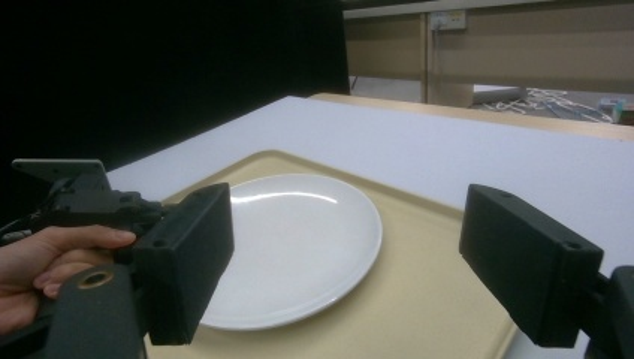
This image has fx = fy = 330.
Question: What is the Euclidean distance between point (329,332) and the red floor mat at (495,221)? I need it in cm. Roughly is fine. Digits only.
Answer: No red floor mat in this image.

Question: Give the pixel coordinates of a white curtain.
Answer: Not visible.

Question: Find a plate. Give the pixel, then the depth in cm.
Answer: (299,241), 31cm

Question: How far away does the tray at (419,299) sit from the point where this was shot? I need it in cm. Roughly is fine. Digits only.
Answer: 23

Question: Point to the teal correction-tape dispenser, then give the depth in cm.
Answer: Not in the image.

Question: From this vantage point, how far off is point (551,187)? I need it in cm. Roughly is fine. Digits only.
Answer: 31

